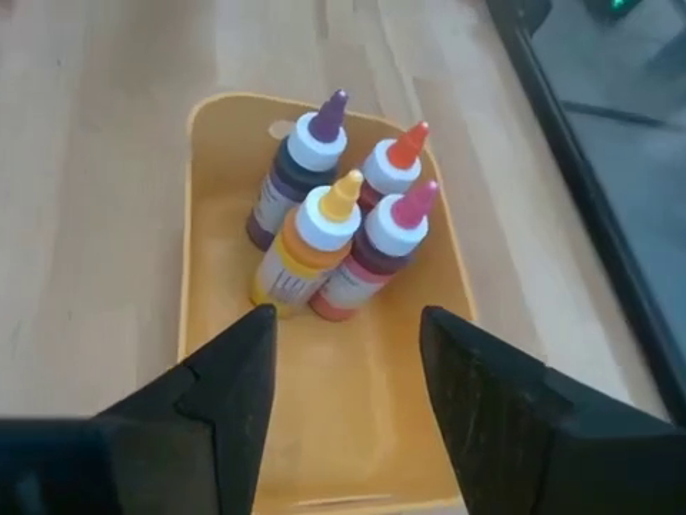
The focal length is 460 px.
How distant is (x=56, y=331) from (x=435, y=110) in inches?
14.00

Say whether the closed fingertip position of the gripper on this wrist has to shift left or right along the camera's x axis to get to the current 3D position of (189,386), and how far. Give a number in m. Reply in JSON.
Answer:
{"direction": "left", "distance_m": 0.024}

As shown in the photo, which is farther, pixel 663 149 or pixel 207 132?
pixel 663 149

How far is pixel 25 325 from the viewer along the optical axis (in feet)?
0.708

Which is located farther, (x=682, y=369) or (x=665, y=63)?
(x=665, y=63)

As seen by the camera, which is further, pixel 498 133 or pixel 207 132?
pixel 498 133

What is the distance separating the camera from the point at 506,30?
0.549 m

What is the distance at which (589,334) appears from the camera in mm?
371

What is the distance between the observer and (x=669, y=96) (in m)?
2.808

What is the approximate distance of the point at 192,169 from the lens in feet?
0.812

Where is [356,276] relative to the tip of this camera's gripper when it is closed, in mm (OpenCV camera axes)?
(5, -9, 132)

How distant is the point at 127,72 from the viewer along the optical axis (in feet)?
1.030

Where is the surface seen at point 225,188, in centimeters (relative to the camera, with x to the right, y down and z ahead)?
(-7.5, -4.4, 28.6)

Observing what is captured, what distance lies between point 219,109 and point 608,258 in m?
0.359

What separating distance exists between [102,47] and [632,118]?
9.240ft

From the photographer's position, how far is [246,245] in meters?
0.288

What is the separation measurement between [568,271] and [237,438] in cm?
38.6

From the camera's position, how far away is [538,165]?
455mm

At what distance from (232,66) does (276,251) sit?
20.3cm

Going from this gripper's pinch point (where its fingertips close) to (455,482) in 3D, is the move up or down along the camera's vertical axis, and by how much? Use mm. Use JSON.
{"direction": "down", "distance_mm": 87}

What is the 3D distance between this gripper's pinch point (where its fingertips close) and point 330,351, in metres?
0.171

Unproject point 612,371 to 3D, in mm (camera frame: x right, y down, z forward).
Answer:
(202, 86, 362)

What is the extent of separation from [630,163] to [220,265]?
8.190ft

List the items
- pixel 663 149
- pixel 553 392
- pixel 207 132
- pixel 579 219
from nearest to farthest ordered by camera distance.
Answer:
pixel 553 392, pixel 207 132, pixel 579 219, pixel 663 149

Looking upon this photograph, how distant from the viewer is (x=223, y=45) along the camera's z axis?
1.193 feet

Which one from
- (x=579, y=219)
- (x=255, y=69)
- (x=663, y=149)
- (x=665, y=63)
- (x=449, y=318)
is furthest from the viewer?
(x=665, y=63)

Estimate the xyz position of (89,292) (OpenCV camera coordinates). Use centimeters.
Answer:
(-13.6, 1.9, 23.6)
